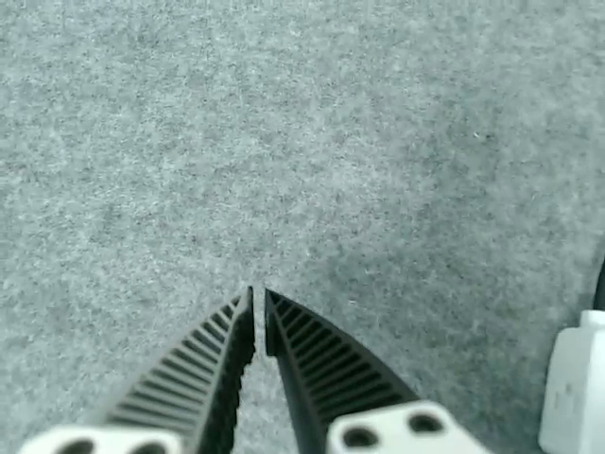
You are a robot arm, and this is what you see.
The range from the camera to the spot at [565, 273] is 18 centimeters.
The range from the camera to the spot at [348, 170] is 20 centimeters.
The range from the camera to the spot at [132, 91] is 21 centimeters.
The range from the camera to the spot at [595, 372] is 15 centimeters.
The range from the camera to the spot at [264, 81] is 21 centimeters.
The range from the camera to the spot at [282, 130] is 21 centimeters.
